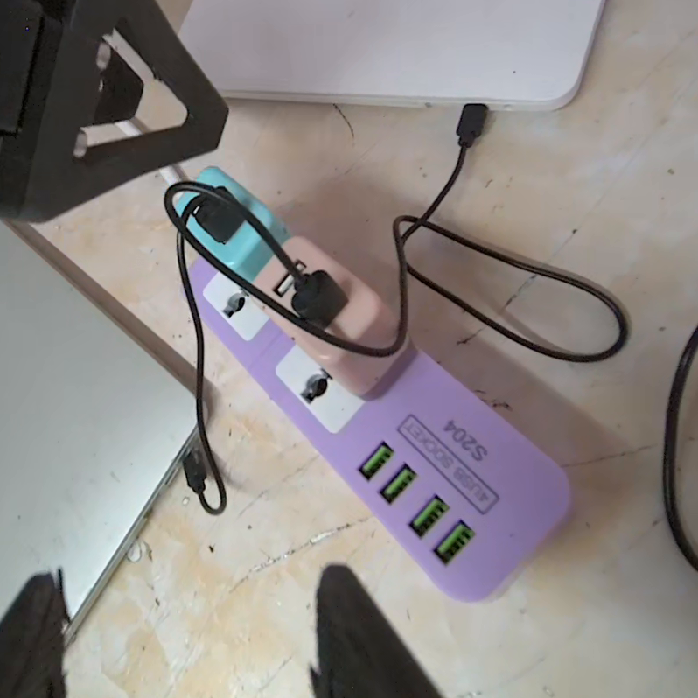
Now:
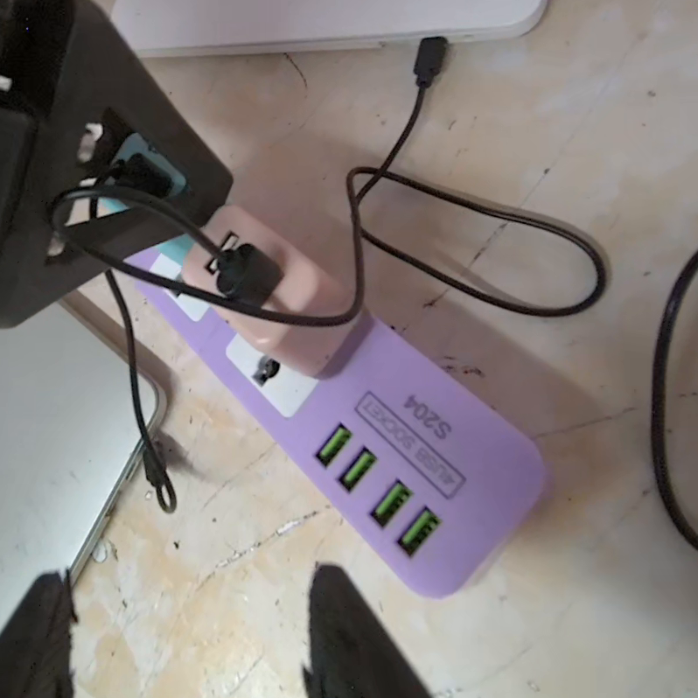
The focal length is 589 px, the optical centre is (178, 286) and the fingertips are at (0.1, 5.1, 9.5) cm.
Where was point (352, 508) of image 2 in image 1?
[392, 518]
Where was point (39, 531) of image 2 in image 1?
[77, 527]
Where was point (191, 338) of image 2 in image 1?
[241, 355]
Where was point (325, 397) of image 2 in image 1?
[370, 417]
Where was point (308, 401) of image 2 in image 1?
[353, 419]
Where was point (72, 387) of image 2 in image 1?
[118, 393]
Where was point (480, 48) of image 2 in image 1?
[518, 118]
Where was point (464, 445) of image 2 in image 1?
[499, 467]
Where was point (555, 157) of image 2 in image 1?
[582, 220]
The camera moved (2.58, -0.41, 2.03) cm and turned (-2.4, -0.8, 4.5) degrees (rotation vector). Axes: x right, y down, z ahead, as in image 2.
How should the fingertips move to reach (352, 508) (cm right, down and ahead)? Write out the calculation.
Same point in image 1: (392, 518)
Lens distortion: small
Without the rotation = (392, 518) rotated by (2.4, 0.8, -4.5) degrees = (415, 474)
Disparity in x = 415 - 352 = 63 px
Pixels from centre = 415 - 178 = 237 px
Depth = (focal length × move right - pixels from centre × move ahead) / disparity = (589 × 2.58 - 237 × 2.03) / 63 = (1519.62 - 481.11) / 63 = 1038.51 / 63 = 16.5 cm
Right of the camera ≈ 4.9 cm
Down from the camera ≈ 5.8 cm
Offset = (right, down, depth) - fingertips = (4.9, 5.8, 16.5) - (0.1, 5.1, 9.5) = (4.8, 0.7, 7.0) cm
Is that point where the fingertips would close? no
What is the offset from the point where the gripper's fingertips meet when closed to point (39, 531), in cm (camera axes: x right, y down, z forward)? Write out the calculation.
Same point in image 1: (77, 527)
Lens distortion: small
Without the rotation = (77, 527) rotated by (2.4, 0.8, -4.5) degrees = (105, 505)
Disparity in x = 105 - 39 = 66 px
Pixels from centre = 105 - 178 = -73 px
Depth = (focal length × move right - pixels from centre × move ahead) / disparity = (589 × 2.58 - (-73) × 2.03) / 66 = (1519.62 - (-148.19)) / 66 = 1667.81 / 66 = 25.3 cm
Right of the camera ≈ -6.0 cm
Down from the camera ≈ 9.8 cm
Offset = (right, down, depth) - fingertips = (-6.0, 9.8, 25.3) - (0.1, 5.1, 9.5) = (-6.1, 4.7, 15.8) cm
Is that point where the fingertips would close? no
